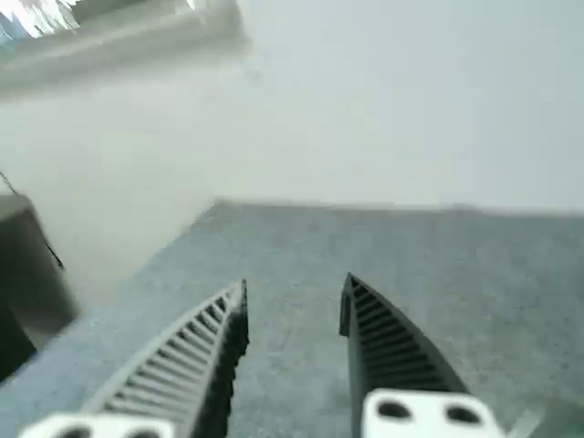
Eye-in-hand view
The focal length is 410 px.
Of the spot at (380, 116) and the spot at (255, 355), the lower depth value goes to the spot at (255, 355).
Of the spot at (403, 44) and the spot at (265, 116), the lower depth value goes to the spot at (403, 44).
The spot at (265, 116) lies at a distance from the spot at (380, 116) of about 15.5 cm.
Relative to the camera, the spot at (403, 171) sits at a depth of 48.9 cm.
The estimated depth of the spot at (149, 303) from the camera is 46.2 cm.
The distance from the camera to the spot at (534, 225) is 43.2 cm.
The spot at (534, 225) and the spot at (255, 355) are 31.6 cm apart.
